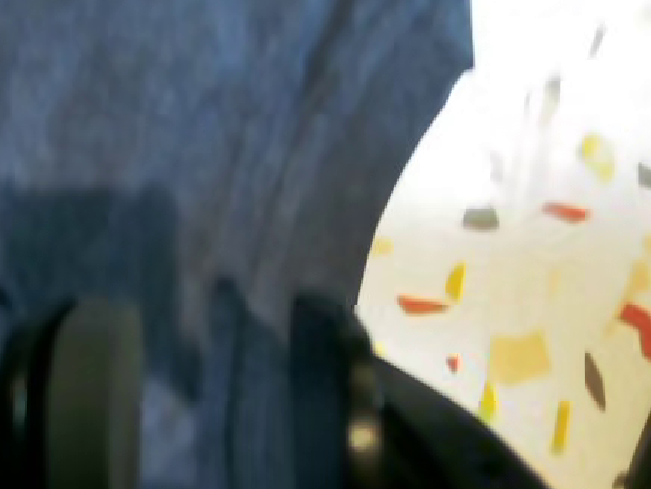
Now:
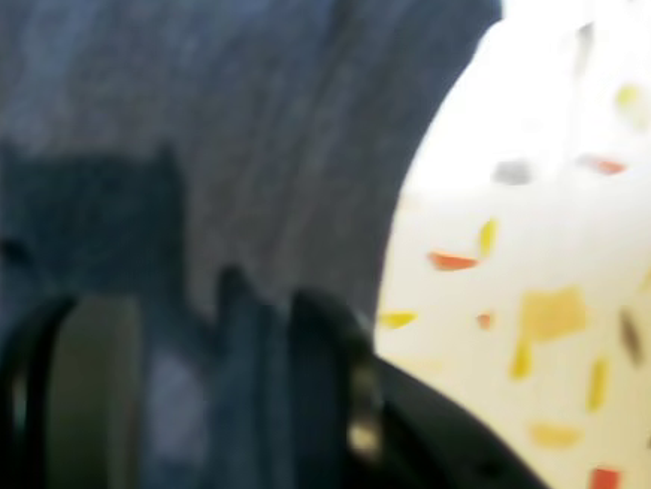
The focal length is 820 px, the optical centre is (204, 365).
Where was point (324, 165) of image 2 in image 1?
[298, 211]
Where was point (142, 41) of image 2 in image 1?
[123, 91]
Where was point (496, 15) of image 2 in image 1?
[466, 67]
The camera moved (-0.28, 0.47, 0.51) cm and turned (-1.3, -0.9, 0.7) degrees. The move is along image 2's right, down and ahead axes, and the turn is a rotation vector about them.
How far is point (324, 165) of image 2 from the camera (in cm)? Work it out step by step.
Match in image 1: (298, 211)
Lens distortion: small
Corrected for the turn = (298, 211) rotated by (1.3, 0.9, -0.7) degrees = (310, 190)
Disparity in y = 190 - 165 = 25 px
Pixels from centre = 190 - 365 = -175 px
Depth = (focal length * move down - pixels from centre * move ahead) / disparity = (820 * 0.47 - (-175) * 0.51) / 25 = (385.4 - (-89.25)) / 25 = 474.65 / 25 = 19.0 cm
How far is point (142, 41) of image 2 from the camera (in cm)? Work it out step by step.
Match in image 1: (123, 91)
Lens distortion: small
Corrected for the turn = (123, 91) rotated by (1.3, 0.9, -0.7) degrees = (132, 72)
Disparity in y = 72 - 41 = 31 px
Pixels from centre = 72 - 365 = -293 px
Depth = (focal length * move down - pixels from centre * move ahead) / disparity = (820 * 0.47 - (-293) * 0.51) / 31 = (385.4 - (-149.43)) / 31 = 534.83 / 31 = 17.3 cm
